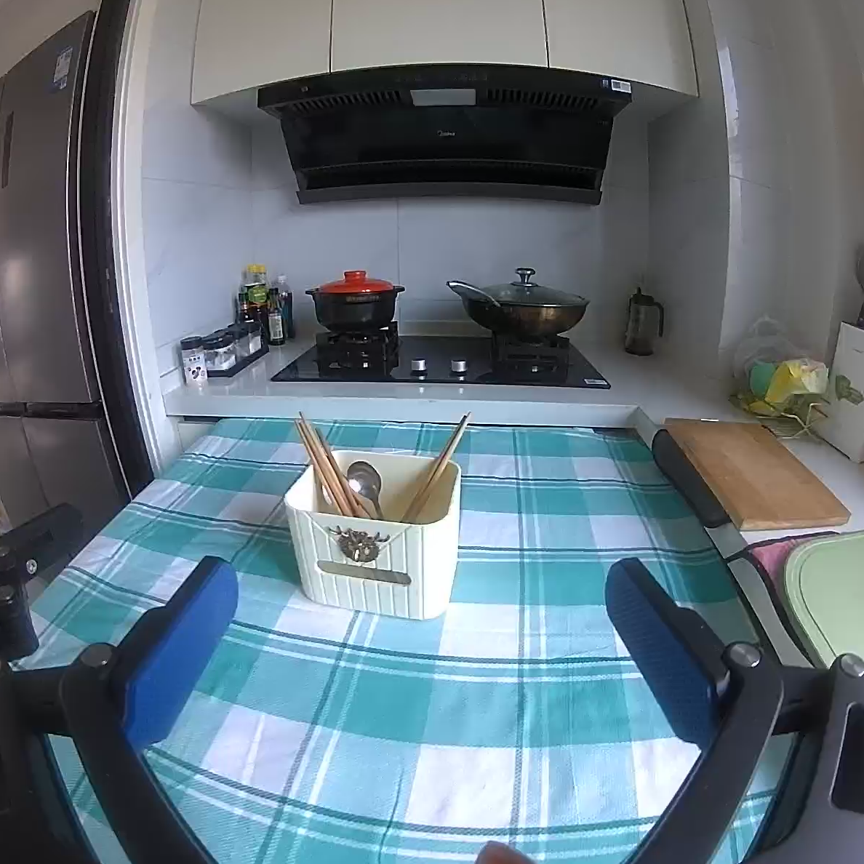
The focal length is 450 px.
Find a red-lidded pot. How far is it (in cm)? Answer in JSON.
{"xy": [356, 302], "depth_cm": 104.4}
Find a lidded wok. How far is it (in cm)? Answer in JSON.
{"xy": [522, 308], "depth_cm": 94.1}
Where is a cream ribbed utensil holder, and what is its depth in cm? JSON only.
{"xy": [374, 548], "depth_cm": 39.7}
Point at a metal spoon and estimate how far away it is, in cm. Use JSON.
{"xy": [366, 479], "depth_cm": 48.9}
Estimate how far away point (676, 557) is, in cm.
48.5
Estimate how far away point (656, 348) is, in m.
1.173
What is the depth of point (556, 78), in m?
0.744
